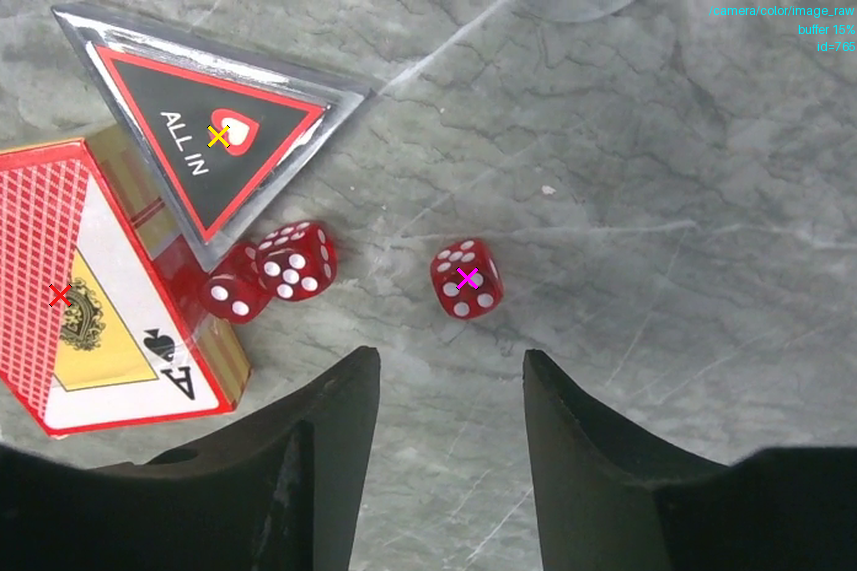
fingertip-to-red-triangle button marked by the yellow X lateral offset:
left 2.3 in
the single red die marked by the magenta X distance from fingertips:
0.9 in
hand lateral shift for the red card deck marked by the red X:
left 4.2 in
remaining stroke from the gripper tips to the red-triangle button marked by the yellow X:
1.4 in
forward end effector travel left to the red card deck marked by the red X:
0.5 in
